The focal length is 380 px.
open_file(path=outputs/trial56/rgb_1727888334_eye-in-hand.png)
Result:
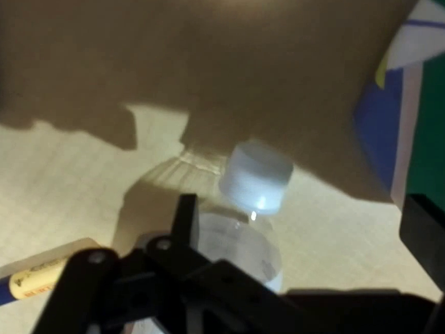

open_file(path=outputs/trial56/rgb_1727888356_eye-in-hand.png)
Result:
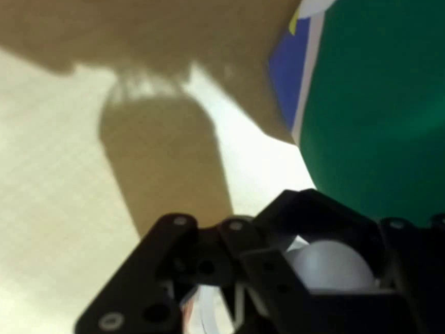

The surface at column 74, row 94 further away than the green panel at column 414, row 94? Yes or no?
Yes

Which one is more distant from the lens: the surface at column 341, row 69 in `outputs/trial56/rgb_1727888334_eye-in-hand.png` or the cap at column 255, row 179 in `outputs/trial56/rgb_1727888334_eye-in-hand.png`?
Between the surface at column 341, row 69 in `outputs/trial56/rgb_1727888334_eye-in-hand.png` and the cap at column 255, row 179 in `outputs/trial56/rgb_1727888334_eye-in-hand.png`, the object deeper in the scene is the surface at column 341, row 69 in `outputs/trial56/rgb_1727888334_eye-in-hand.png`.

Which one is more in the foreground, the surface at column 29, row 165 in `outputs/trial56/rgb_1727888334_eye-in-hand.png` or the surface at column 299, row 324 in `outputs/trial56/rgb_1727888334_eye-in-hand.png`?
Depth-wise, of the surface at column 29, row 165 in `outputs/trial56/rgb_1727888334_eye-in-hand.png` and the surface at column 299, row 324 in `outputs/trial56/rgb_1727888334_eye-in-hand.png`, the nearer is the surface at column 299, row 324 in `outputs/trial56/rgb_1727888334_eye-in-hand.png`.

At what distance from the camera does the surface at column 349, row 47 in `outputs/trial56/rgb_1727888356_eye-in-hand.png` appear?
The range from the camera to the surface at column 349, row 47 in `outputs/trial56/rgb_1727888356_eye-in-hand.png` is 16.7 cm.

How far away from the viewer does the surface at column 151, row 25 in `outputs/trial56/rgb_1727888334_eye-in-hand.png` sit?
The distance from the camera to the surface at column 151, row 25 in `outputs/trial56/rgb_1727888334_eye-in-hand.png` is 18.8 cm.

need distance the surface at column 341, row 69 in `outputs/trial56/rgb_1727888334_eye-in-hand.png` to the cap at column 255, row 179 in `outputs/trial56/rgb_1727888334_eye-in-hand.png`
The distance separating the surface at column 341, row 69 in `outputs/trial56/rgb_1727888334_eye-in-hand.png` and the cap at column 255, row 179 in `outputs/trial56/rgb_1727888334_eye-in-hand.png` is roughly 8.2 cm.

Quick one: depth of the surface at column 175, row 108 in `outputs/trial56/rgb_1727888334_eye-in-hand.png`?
The distance between the camera and the surface at column 175, row 108 in `outputs/trial56/rgb_1727888334_eye-in-hand.png` comes out to 20.5 cm.

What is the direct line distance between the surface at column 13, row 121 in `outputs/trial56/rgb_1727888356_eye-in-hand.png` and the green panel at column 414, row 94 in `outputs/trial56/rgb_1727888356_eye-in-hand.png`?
Straight-line distance, the surface at column 13, row 121 in `outputs/trial56/rgb_1727888356_eye-in-hand.png` to the green panel at column 414, row 94 in `outputs/trial56/rgb_1727888356_eye-in-hand.png`: 22.3 cm.

